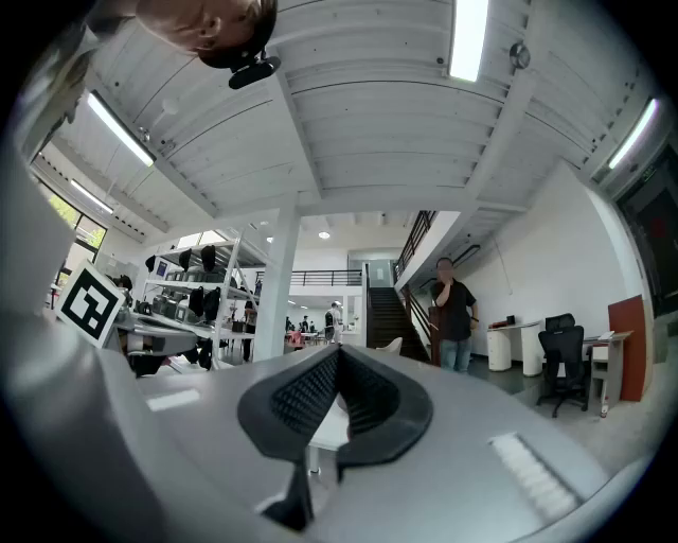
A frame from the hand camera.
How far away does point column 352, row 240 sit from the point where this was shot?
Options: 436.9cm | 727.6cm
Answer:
727.6cm
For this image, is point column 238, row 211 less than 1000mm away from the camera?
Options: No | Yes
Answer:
No
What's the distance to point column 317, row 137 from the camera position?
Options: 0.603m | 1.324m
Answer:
1.324m
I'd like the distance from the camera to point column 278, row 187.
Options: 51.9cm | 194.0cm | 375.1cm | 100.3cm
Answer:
194.0cm
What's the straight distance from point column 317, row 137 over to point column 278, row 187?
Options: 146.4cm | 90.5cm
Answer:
90.5cm
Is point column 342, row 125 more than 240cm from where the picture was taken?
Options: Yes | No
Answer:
No
